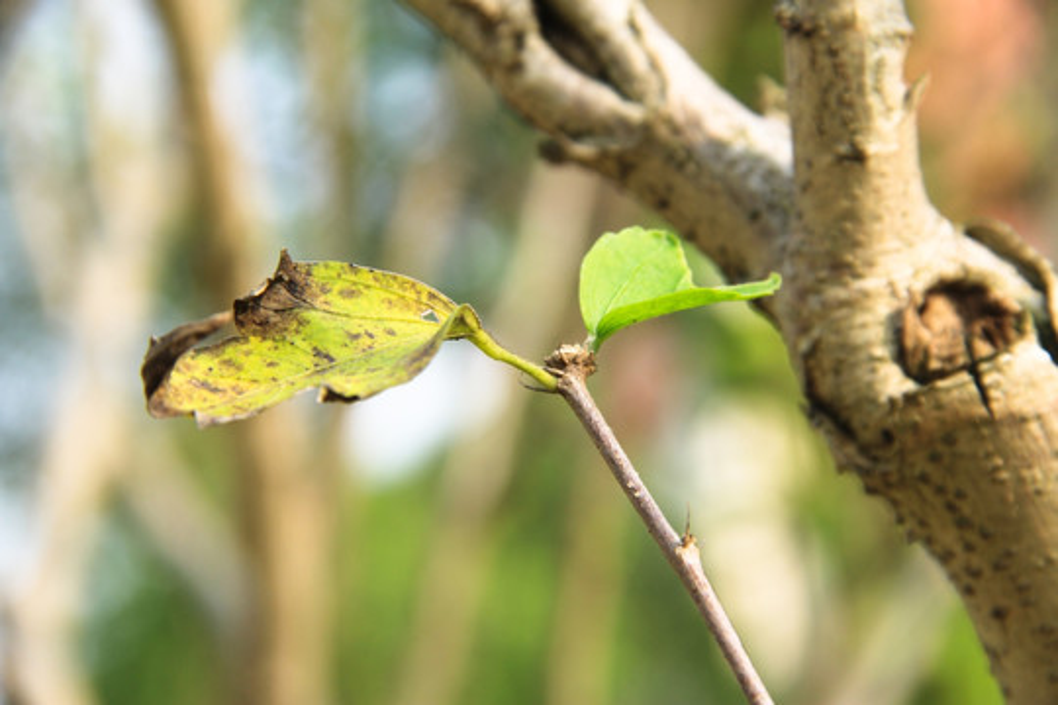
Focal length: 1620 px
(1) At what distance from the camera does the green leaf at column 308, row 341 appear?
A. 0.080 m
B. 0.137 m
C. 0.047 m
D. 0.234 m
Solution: D. 0.234 m
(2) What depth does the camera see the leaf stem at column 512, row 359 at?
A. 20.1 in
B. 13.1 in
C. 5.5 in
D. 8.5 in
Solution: D. 8.5 in
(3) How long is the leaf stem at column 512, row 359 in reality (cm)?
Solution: 1.4 cm
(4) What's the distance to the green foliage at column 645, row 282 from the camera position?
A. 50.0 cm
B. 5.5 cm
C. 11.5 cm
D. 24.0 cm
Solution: D. 24.0 cm
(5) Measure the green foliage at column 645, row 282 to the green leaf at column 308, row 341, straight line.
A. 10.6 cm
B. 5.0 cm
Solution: B. 5.0 cm
